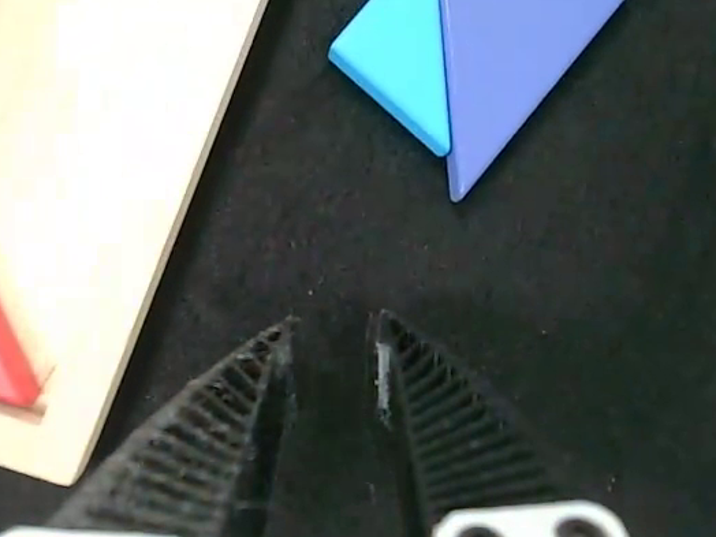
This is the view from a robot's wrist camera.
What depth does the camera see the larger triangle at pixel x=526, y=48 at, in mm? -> 141 mm
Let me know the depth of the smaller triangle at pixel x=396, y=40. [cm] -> 13.8 cm
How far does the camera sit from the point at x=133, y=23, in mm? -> 140 mm
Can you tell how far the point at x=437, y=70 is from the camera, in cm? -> 13.8 cm
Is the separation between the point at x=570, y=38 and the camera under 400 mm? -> yes
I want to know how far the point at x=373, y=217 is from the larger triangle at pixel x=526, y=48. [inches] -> 2.1 in
